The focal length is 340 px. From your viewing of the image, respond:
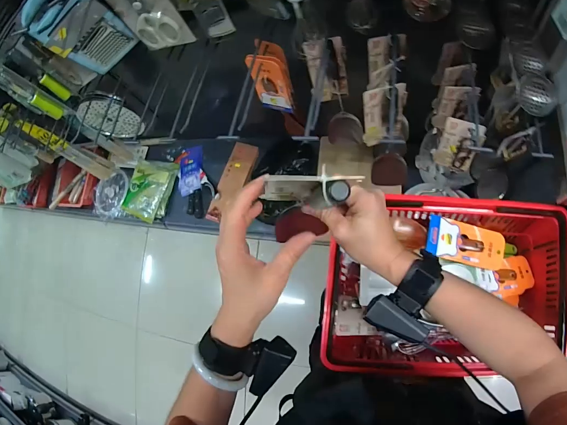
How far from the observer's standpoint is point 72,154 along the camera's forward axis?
96.2 centimetres

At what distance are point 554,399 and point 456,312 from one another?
0.136 meters

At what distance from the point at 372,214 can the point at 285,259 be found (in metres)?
0.099

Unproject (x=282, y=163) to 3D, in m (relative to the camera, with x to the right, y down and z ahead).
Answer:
(-0.005, -0.176, 1.200)

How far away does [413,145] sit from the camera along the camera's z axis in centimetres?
101.4

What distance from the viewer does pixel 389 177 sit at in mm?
802

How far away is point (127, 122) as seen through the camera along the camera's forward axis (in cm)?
82.9

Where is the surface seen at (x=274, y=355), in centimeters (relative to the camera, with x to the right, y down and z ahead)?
(-1.3, 14.5, 31.9)

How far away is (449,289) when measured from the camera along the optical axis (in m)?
0.293

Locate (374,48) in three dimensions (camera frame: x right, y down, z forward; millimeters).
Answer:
(165, -317, 570)

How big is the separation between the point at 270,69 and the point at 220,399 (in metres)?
0.568

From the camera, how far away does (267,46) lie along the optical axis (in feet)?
1.997

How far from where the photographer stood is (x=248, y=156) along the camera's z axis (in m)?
1.269

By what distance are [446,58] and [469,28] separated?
0.099 metres

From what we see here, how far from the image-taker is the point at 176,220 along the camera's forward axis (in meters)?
1.302

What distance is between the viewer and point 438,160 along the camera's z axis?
574 mm

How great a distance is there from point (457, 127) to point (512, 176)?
1.033 feet
